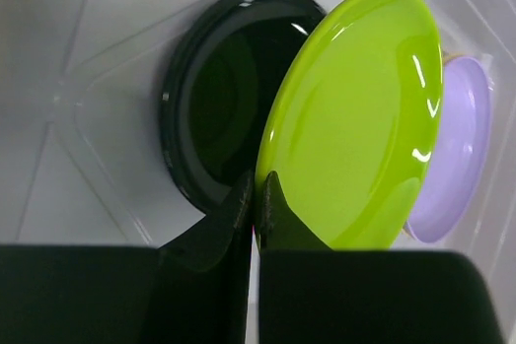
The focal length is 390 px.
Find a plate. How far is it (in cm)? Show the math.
Location: (458, 159)
Endpoints: (433, 242), (477, 61)
Size in pixels = sqrt((477 - 433)^2 + (242 - 61)^2) = 186 px
True size ≈ 19.9 cm
Distance = focal length * true size / size in pixels = 390 * 19.9 / 186 = 41.7 cm
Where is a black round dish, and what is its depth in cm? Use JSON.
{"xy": [230, 63], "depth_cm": 22.1}
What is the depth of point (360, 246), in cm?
21.3
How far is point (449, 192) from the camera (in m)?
0.457
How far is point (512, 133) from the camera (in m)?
0.494
